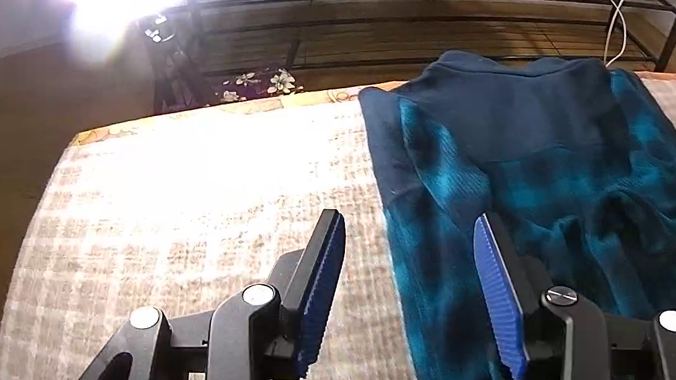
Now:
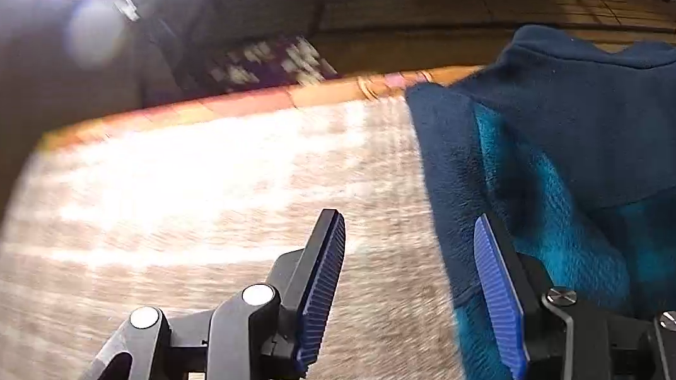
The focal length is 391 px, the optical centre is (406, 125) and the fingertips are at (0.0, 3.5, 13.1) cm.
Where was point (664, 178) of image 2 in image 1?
[539, 145]
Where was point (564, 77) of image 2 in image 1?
[470, 84]
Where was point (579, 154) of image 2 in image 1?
[475, 131]
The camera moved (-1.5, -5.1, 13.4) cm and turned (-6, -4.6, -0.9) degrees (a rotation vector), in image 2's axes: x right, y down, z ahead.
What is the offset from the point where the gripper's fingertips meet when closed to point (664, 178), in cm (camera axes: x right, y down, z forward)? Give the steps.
In image 1: (539, 145)
Lens distortion: too large to triangulate
Depth by eye ≈ 21.4 cm
Right of the camera ≈ 17.0 cm
Down from the camera ≈ 3.4 cm
Offset = (right, down, depth) - fingertips = (17.0, 3.4, 21.4) - (0.0, 3.5, 13.1) = (17.0, -0.1, 8.3) cm
Between the fingers? no
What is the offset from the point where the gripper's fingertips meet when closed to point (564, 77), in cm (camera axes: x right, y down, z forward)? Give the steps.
In image 1: (470, 84)
Lens distortion: too large to triangulate
Depth by eye ≈ 27.2 cm
Right of the camera ≈ 11.7 cm
Down from the camera ≈ -3.6 cm
Offset = (right, down, depth) - fingertips = (11.7, -3.6, 27.2) - (0.0, 3.5, 13.1) = (11.7, -7.1, 14.1) cm
Between the fingers? no
